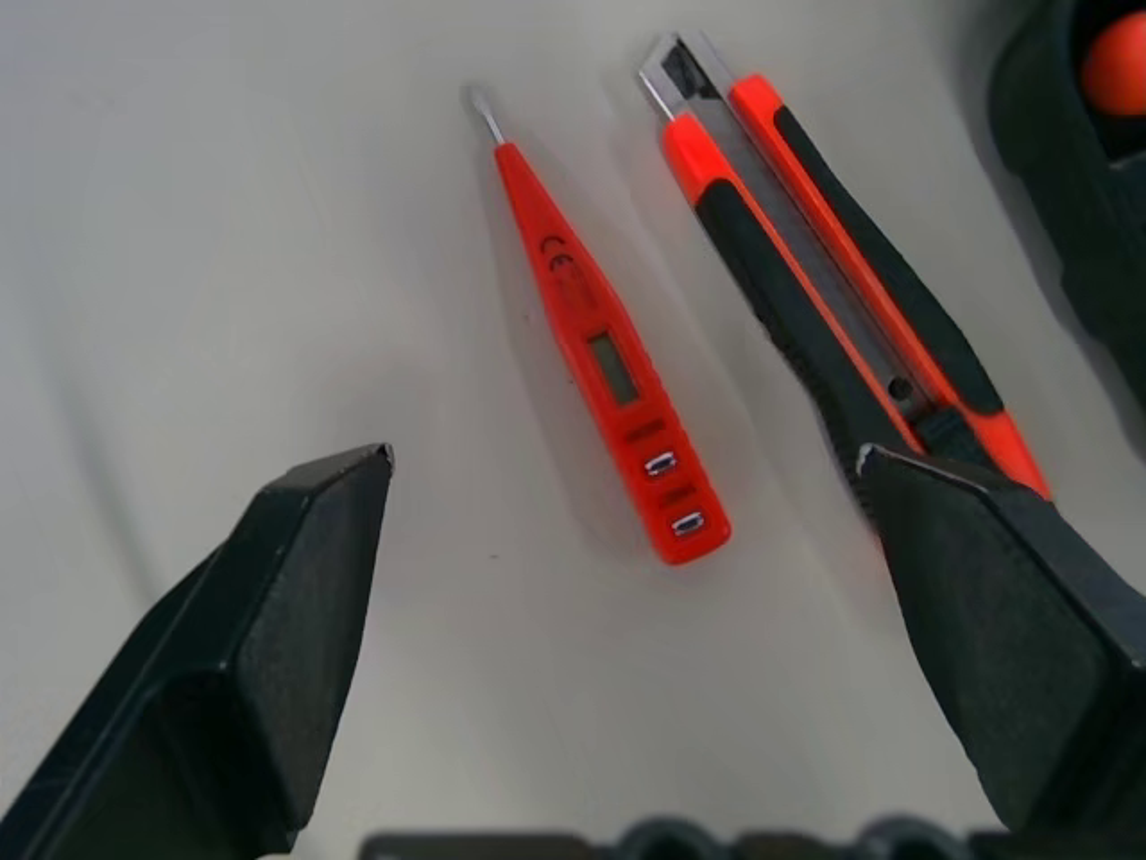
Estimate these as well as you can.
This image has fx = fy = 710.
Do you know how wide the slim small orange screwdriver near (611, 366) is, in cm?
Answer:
1.7 centimeters, roughly.
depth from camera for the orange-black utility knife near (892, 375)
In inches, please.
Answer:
It's roughly 6.1 inches from the lens.
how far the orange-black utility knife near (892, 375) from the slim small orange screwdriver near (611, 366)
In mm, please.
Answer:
It comes to 62 millimeters.
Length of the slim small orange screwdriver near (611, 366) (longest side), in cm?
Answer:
I'd put the slim small orange screwdriver near (611, 366) at 12.2 centimeters.
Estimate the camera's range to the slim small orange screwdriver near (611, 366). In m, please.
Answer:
0.158 meters.
